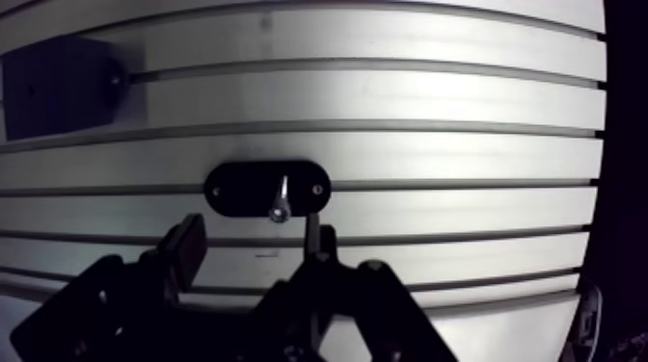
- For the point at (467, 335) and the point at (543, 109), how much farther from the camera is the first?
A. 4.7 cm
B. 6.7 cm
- A.
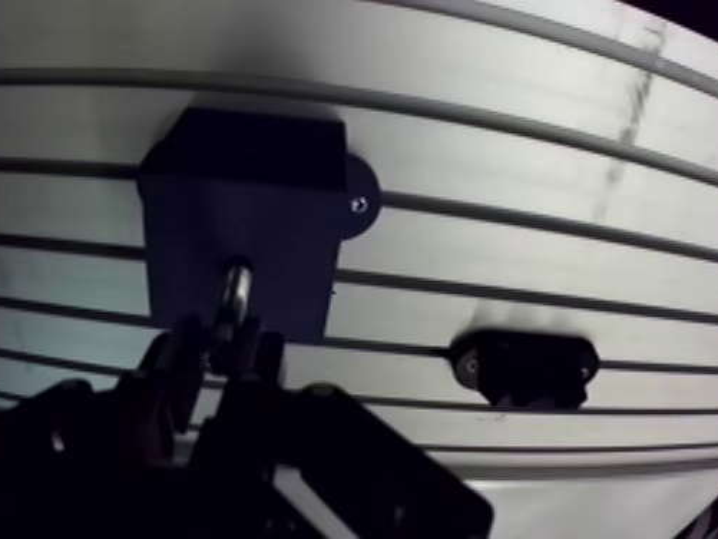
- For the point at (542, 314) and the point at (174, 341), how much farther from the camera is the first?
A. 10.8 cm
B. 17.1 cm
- B.
